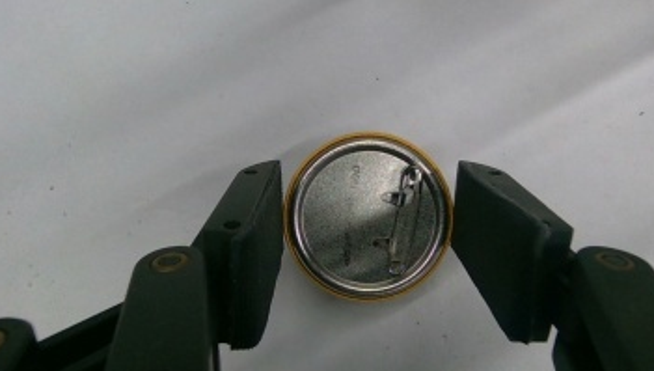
[request] Depth estimate for the white table cover at (135,58), please.
[reply] I'd say 0.129 m.
[request] How much is the distance from the point at (34,123) to the round pin badge at (369,215)?
[reply] roughly 0.106 m
[request] What depth does the camera see the round pin badge at (369,215) at?
[reply] 0.104 m, roughly.
[request] Which of the point at (353,170) and the point at (422,6) is at the front, depth-wise?
[reply] The point at (353,170) is nearer.
[request] Say the depth of the point at (442,77).
[reply] Depth: 0.129 m.
[request] What's the distance from my viewpoint to the point at (444,174)?
[reply] The camera is 0.123 m from the point at (444,174).
[request] How far off is the point at (496,101) from whoever took this picture?
[reply] Estimated at 0.128 m.
[request] What's the camera depth reading for the point at (92,222)?
[reply] Looks like 0.123 m.
